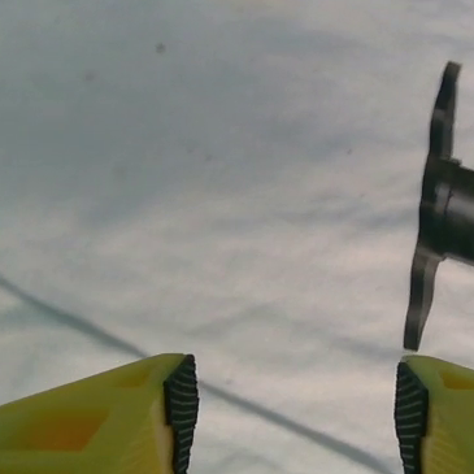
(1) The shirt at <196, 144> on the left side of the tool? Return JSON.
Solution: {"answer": true}
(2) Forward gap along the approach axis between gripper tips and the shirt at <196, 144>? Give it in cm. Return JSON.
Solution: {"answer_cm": 11.2}
